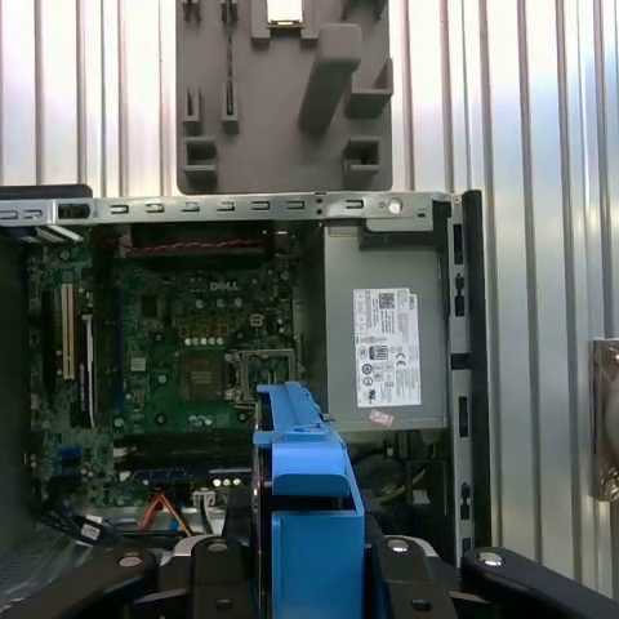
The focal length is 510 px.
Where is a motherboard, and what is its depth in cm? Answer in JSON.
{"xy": [152, 351], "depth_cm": 47.2}
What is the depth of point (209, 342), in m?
0.47
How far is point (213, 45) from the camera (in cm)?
48.7
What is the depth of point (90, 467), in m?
0.47
